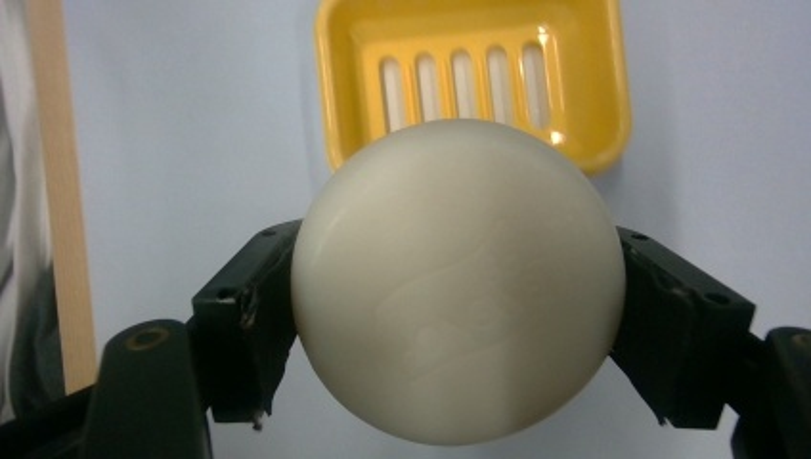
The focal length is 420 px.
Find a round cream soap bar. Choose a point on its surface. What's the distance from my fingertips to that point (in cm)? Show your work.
Where the fingertips would meet: at (437, 253), depth ~ 11.2 cm
Round cream soap bar: at (460, 270), depth ~ 6.5 cm
Forward = object depth - fingertip depth = 6.5 - 11.2 = -4.7 cm
Right of the fingertips ~ 0.0 cm
Down from the fingertips ~ 0.0 cm
Total distance = sqrt(forward**2 + right**2 + down**2) = sqrt((-4.7)**2 + 0.0**2 + 0.0**2) = 4.7 cm
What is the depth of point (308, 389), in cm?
21.2
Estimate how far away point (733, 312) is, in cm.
6.3
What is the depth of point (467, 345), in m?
0.066
